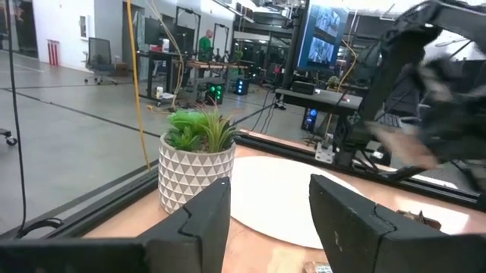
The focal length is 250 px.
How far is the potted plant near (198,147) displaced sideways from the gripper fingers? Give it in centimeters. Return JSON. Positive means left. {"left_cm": 8.8}
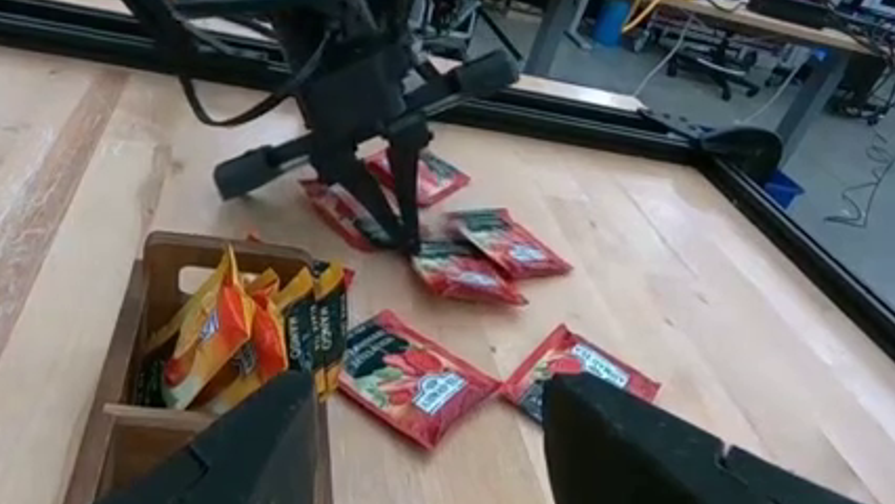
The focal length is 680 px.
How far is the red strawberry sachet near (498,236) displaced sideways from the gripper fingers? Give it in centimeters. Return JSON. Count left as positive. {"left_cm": -7.9}
